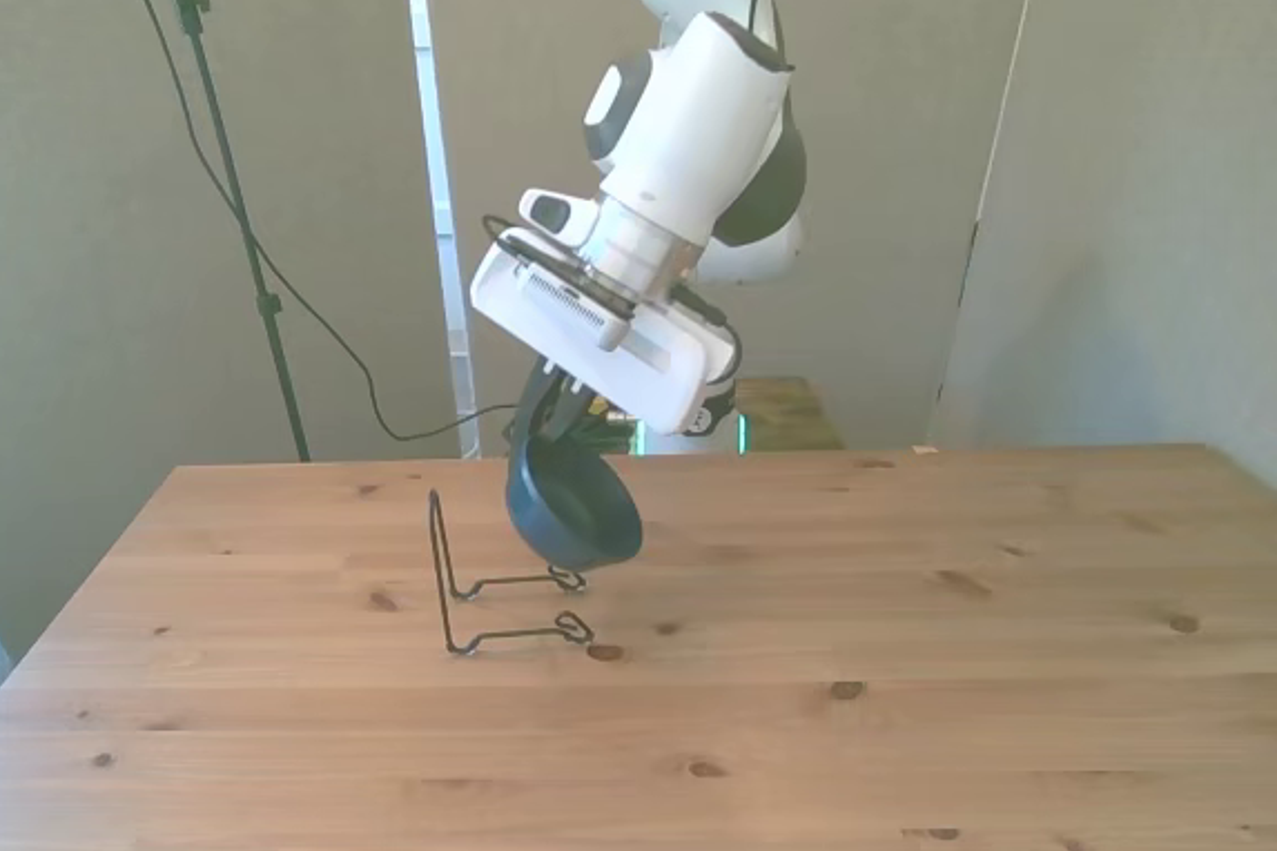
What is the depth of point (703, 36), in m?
0.552
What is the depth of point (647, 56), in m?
0.623
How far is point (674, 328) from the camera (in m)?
0.614
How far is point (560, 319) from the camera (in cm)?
64.9
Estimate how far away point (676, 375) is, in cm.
61.9
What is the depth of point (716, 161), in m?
0.567
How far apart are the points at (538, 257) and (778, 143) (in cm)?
20.5
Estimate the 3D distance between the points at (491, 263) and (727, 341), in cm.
18.9
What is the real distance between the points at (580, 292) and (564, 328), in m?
0.028
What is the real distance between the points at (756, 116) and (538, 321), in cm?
20.4
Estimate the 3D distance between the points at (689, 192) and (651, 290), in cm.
6.8
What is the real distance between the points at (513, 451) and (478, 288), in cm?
12.8
